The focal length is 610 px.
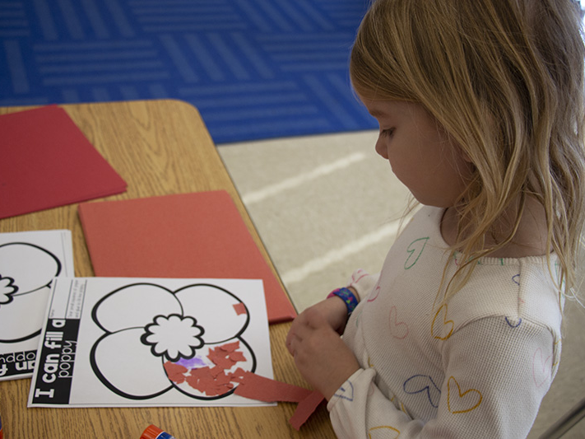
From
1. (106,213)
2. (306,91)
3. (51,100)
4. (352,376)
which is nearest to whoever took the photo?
(352,376)

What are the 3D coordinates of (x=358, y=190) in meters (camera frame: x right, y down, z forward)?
(0.24, -0.10, 2.21)

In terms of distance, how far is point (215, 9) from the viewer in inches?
130

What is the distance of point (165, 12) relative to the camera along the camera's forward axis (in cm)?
318

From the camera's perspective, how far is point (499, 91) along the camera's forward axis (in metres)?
0.53

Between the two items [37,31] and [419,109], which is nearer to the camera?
[419,109]

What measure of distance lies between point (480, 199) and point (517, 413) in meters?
0.19

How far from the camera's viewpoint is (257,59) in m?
2.92

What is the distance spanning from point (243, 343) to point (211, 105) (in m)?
1.96

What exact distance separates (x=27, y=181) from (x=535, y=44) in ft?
2.38

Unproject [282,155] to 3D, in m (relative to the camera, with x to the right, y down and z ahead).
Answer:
(-0.04, -0.25, 2.33)

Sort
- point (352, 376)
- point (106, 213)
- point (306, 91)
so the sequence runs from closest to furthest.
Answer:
point (352, 376)
point (106, 213)
point (306, 91)

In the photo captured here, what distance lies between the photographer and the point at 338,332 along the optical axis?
795 millimetres

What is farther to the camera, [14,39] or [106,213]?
[14,39]

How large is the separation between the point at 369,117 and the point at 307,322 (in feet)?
6.65

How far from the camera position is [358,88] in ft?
2.00

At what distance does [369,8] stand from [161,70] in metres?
2.22

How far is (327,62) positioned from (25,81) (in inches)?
54.9

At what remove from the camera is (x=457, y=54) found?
1.74 feet

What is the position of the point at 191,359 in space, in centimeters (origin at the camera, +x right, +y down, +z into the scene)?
(-11, 16, 68)

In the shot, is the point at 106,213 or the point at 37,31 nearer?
the point at 106,213

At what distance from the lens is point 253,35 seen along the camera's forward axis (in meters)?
3.12

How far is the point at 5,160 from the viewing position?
37.4 inches
